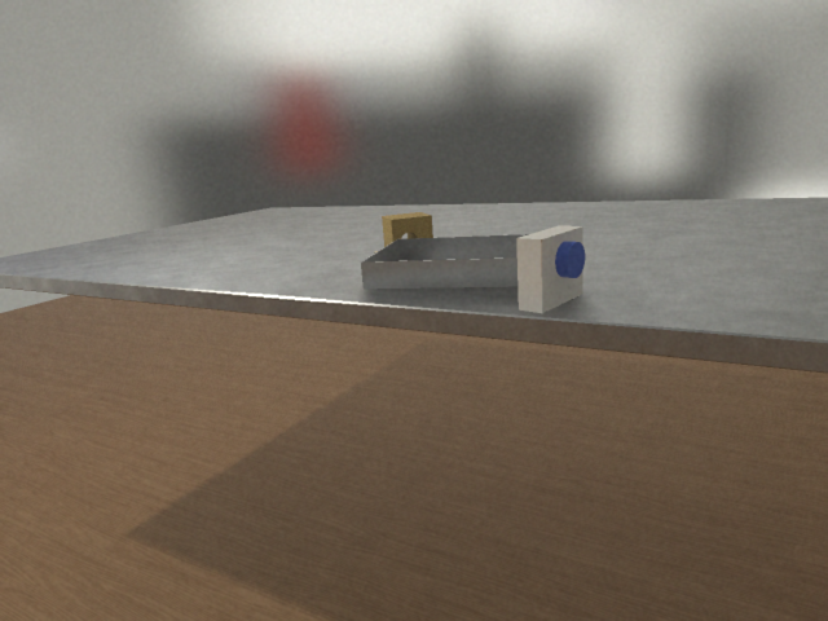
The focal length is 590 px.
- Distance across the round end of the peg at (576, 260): 4.0cm
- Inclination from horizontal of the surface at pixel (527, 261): 90°
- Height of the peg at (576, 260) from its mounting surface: 1.5cm
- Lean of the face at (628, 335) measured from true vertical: 0°
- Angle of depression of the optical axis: 16°
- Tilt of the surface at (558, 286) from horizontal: 90°
